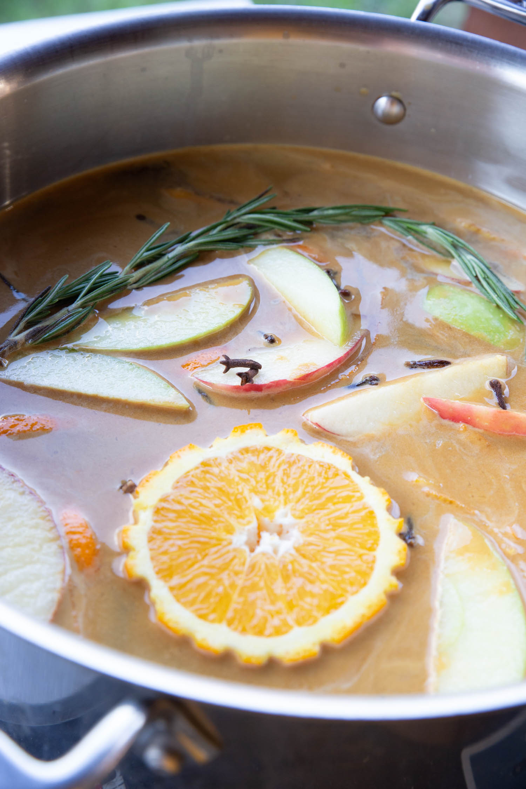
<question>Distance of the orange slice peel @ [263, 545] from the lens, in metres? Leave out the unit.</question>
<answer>0.277</answer>
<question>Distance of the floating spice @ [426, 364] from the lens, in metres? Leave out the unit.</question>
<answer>0.341</answer>
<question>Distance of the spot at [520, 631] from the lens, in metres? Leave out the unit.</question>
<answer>0.279</answer>
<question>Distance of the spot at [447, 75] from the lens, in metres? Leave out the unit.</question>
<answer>0.398</answer>
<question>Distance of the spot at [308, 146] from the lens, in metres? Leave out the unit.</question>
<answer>0.440</answer>
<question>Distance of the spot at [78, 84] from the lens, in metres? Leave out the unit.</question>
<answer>0.378</answer>
